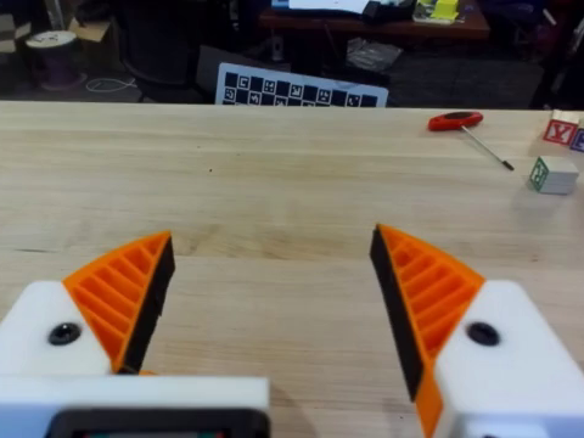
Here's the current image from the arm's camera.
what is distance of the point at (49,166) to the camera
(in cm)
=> 50.5 centimeters
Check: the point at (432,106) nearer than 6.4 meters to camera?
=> yes
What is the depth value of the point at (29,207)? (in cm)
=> 44.6 centimeters
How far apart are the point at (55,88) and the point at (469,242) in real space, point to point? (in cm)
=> 287.1 centimeters
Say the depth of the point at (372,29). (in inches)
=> 51.7 inches
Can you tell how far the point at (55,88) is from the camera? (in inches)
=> 104.1 inches
